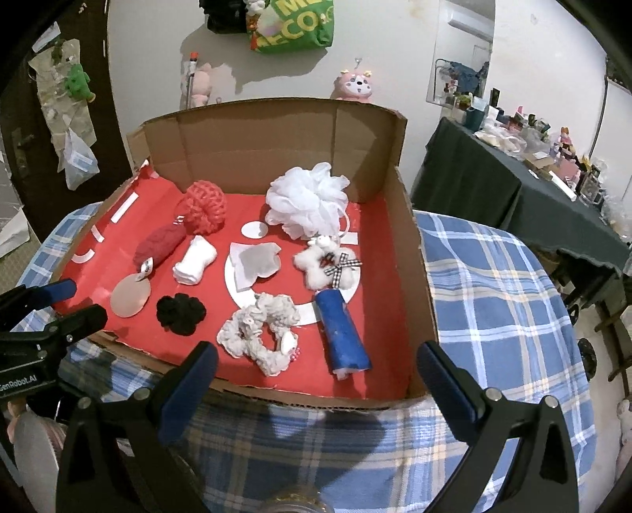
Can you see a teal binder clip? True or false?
false
Point to the cardboard box. Not visible? Then just say 'N/A'.
(410, 220)
